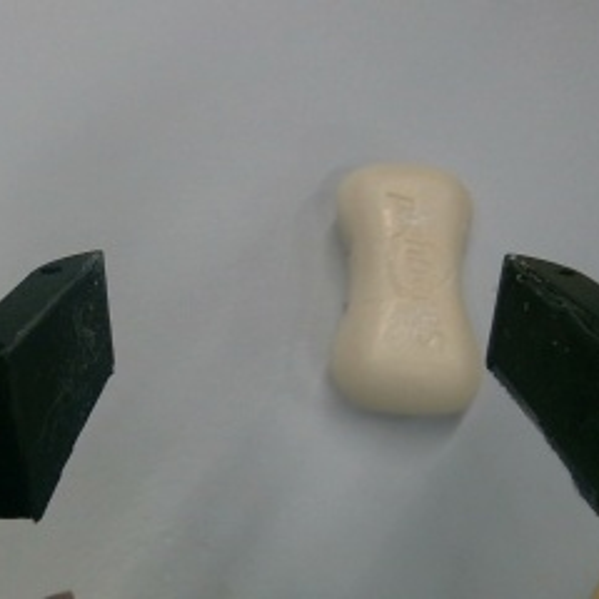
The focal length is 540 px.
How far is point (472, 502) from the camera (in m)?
0.188
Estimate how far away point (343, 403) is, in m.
0.199
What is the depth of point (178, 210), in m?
0.224
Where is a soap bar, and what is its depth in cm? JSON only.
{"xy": [405, 365], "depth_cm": 17.3}
